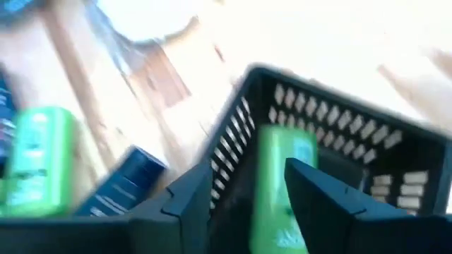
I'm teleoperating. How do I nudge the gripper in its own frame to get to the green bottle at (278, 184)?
Measured from the fingertips in the gripper's frame, the green bottle at (278, 184) lies 18 mm right, 24 mm down and 20 mm forward.
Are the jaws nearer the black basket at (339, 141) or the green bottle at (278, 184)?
Between the black basket at (339, 141) and the green bottle at (278, 184), the end effector is closest to the green bottle.
